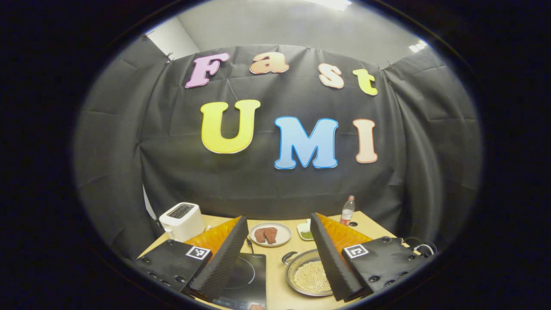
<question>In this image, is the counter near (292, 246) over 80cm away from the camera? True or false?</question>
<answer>false</answer>
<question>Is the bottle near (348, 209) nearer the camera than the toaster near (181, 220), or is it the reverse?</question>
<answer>toaster</answer>
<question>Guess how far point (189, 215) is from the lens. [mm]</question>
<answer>495</answer>
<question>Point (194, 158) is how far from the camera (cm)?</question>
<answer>71.4</answer>
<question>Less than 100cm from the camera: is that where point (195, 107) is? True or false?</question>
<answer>true</answer>
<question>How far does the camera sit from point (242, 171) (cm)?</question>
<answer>74.3</answer>
